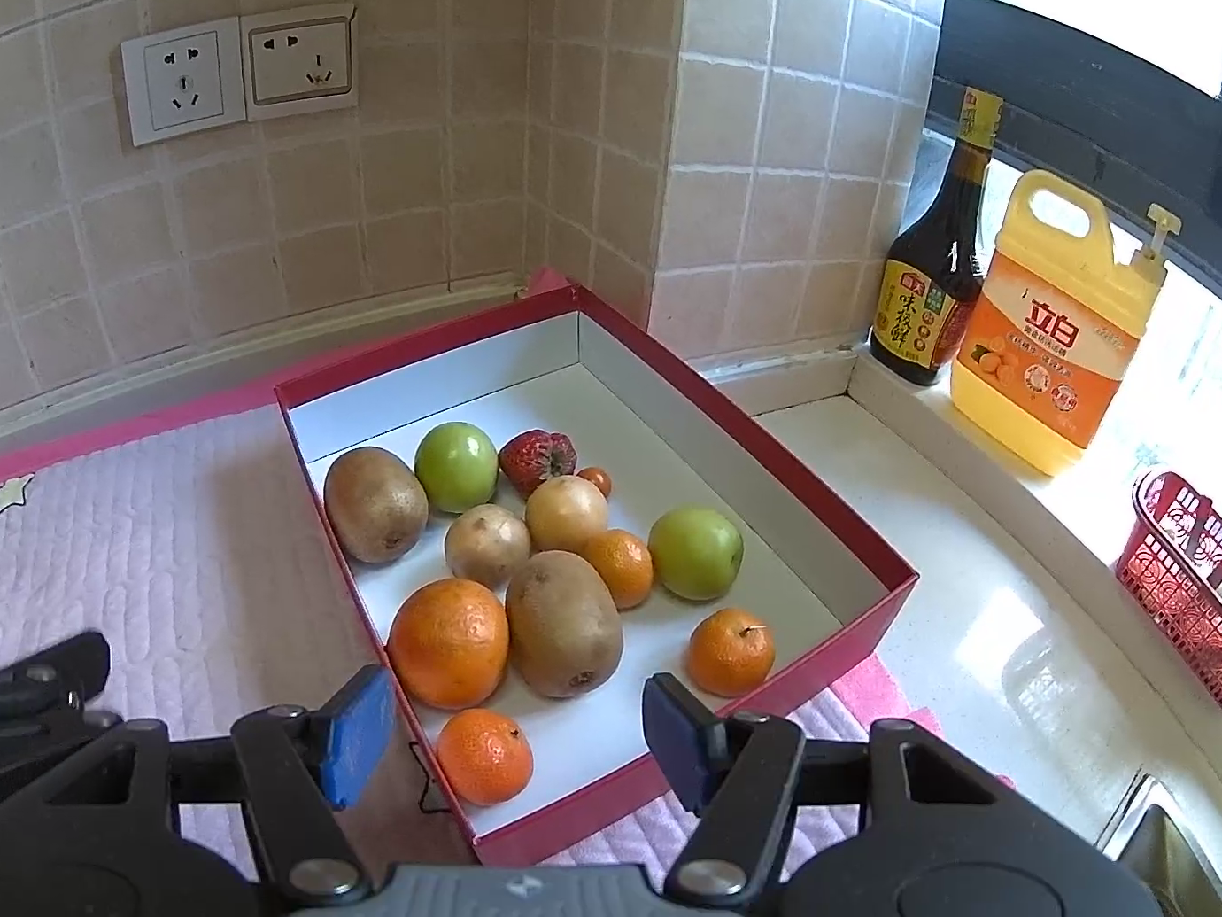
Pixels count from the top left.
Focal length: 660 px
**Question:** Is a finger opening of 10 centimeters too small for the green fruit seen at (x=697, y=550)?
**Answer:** no

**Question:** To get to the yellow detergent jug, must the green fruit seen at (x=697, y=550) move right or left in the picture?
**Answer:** right

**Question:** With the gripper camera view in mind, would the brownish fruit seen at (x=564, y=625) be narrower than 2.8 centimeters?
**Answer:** no

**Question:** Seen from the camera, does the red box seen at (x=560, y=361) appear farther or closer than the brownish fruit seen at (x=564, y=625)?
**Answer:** farther

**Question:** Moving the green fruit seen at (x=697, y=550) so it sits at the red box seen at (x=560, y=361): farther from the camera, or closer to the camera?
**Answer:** farther

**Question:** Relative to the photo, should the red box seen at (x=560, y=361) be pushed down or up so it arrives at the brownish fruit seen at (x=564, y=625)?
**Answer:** down

